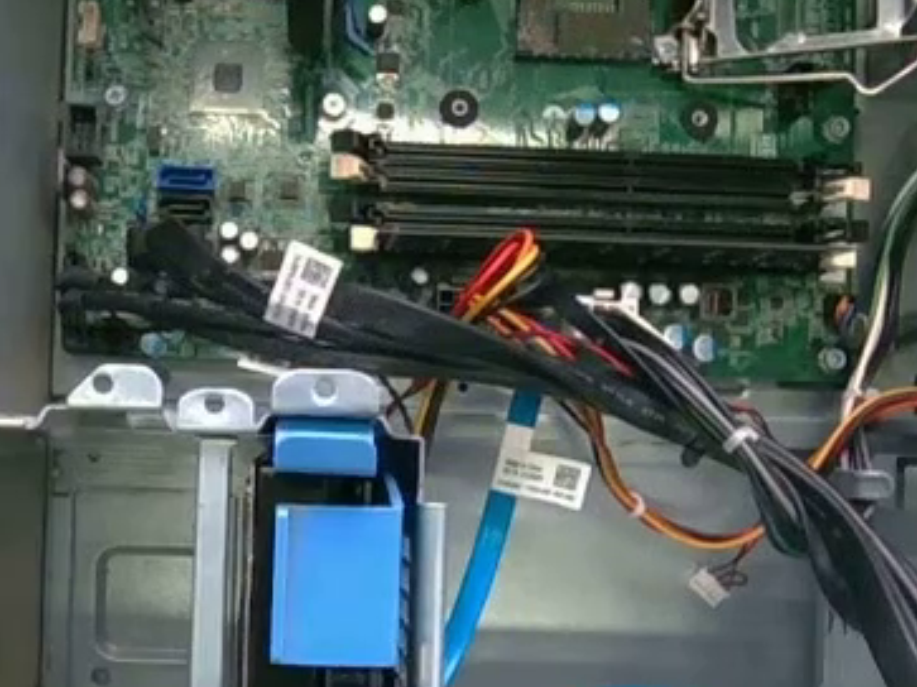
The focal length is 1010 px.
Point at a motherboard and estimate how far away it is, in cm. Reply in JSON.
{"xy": [377, 18], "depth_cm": 30.1}
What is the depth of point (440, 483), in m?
0.32
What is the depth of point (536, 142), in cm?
31.0
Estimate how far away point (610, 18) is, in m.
0.31
